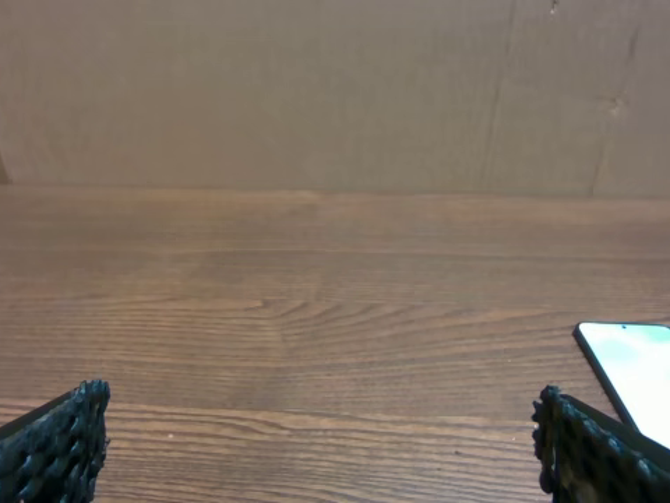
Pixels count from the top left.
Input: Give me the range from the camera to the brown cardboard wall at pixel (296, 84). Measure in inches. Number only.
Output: 22.2
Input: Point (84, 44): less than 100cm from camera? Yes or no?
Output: Yes.
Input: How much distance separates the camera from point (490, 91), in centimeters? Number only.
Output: 55.7
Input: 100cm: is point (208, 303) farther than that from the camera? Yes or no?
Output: No.
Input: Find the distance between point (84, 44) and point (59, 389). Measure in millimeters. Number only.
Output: 442
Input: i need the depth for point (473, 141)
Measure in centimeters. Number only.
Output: 58.6
